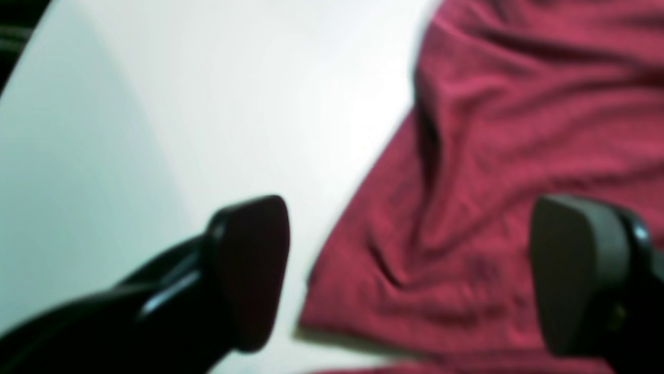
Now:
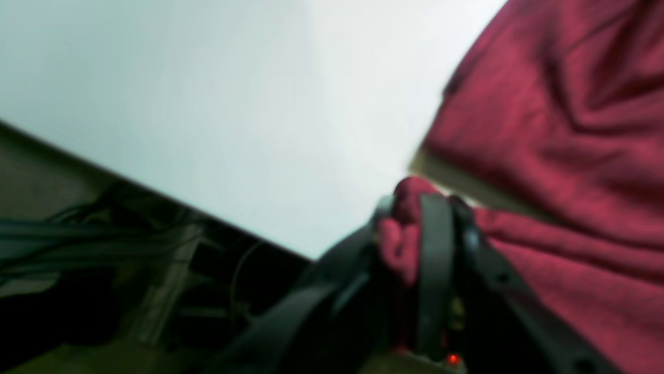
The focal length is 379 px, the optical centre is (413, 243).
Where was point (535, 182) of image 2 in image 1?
[378, 332]
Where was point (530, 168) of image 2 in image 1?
[372, 325]
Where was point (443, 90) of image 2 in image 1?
[307, 283]
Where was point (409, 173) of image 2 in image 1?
[293, 341]
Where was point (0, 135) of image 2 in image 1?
out of view
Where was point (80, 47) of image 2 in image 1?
[30, 301]
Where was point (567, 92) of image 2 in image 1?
[388, 267]
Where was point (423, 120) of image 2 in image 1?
[297, 302]
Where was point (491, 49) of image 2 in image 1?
[333, 251]
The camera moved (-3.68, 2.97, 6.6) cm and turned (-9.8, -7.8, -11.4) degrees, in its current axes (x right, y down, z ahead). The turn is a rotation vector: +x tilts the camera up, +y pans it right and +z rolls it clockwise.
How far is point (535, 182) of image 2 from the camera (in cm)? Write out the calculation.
In image 1: (378, 332)
Lens distortion: small
Corrected for the turn = (378, 332) rotated by (9.8, 7.8, 11.4) degrees = (420, 262)
Parallax in x = 420 - 535 = -115 px
Pixels from centre = 420 - 413 = 7 px
Depth = (focal length * move right - pixels from centre * move ahead) / parallax = (379 * (-3.68) - 7 * 6.6) / (-115) = (-1394.72 - 46.2) / (-115) = -1440.92 / (-115) = 12.5 cm
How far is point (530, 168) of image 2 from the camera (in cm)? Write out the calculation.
In image 1: (372, 325)
Lens distortion: small
Corrected for the turn = (372, 325) rotated by (9.8, 7.8, 11.4) degrees = (415, 255)
Parallax in x = 415 - 530 = -115 px
Pixels from centre = 415 - 413 = 2 px
Depth = (focal length * move right - pixels from centre * move ahead) / parallax = (379 * (-3.68) - 2 * 6.6) / (-115) = (-1394.72 - 13.2) / (-115) = -1407.92 / (-115) = 12.2 cm
